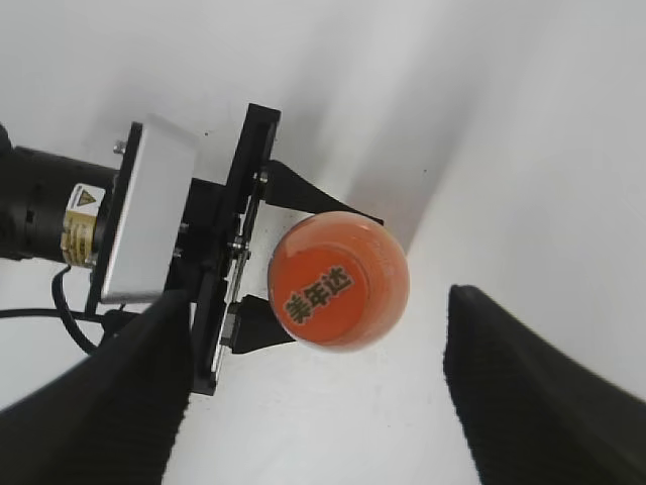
1. Along the approach vector, what's the offset from the TCP to the cap seen at (337, 281) in cm? Digits only.
3.2
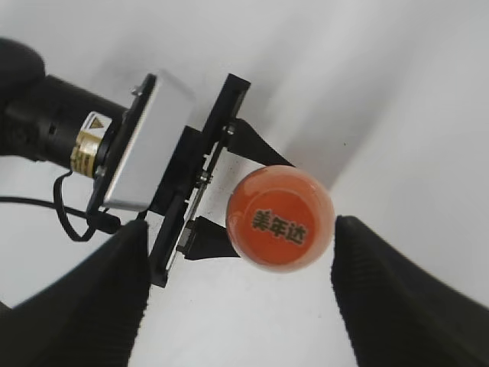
2. Along the approach vector, what's the offset from the TCP to the orange cap in cm? Digits only.
3.1
